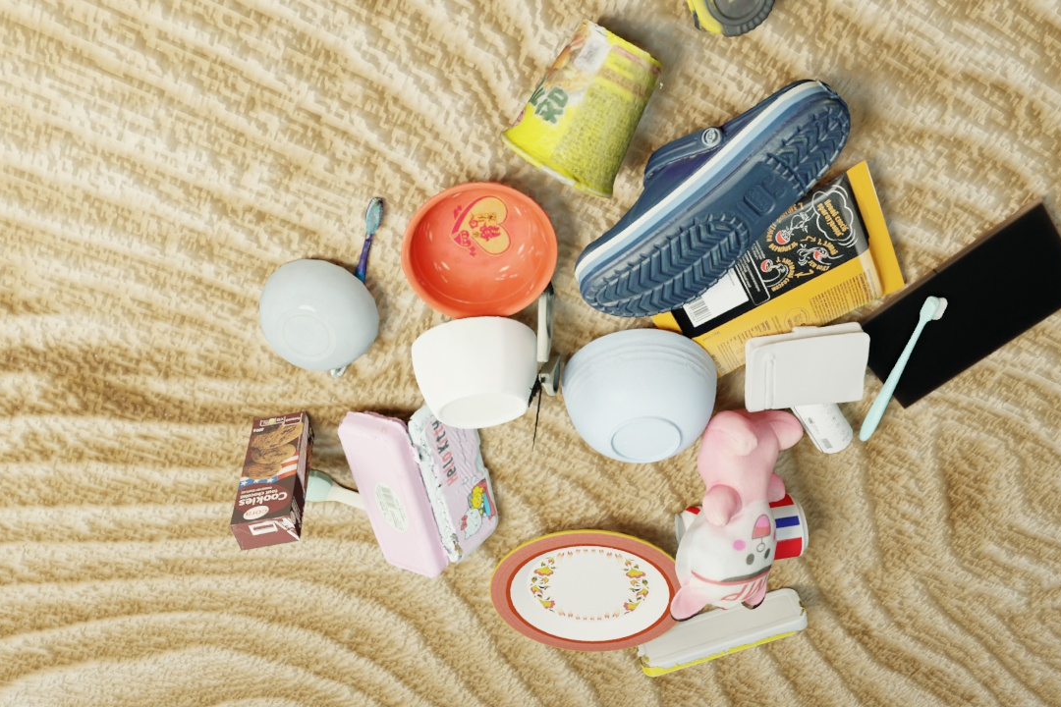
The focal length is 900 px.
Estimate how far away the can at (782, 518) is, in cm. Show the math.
Edges: (676, 539), (807, 523)
True span parallel to the image plane: about 14.5 cm
Span in the image = sqrt((807 - 676)^2 + (539 - 523)^2) = 132 px
Distance = focal length * true span / span in the image = 900 * 14.5 / 132 = 98.9 cm
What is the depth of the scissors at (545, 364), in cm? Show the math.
Edges: (548, 284), (535, 445)
True span parallel to the image plane: about 14.2 cm
Span in the image = sqrt((548 - 535)^2 + (445 - 284)^2) = 162 px
Distance = focal length * true span / span in the image = 900 * 14.2 / 162 = 78.9 cm
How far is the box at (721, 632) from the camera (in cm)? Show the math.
Edges: (637, 658), (801, 605)
True span parallel to the image plane: about 21.1 cm
Span in the image = sqrt((801 - 637)^2 + (658 - 605)^2) = 172 px
Distance = focal length * true span / span in the image = 900 * 21.1 / 172 = 110.4 cm
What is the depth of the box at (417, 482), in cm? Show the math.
Edges: (379, 414), (435, 577)
True span parallel to the image plane: about 17.4 cm
Span in the image = sqrt((435 - 379)^2 + (577 - 414)^2) = 172 px
Distance = focal length * true span / span in the image = 900 * 17.4 / 172 = 91.0 cm
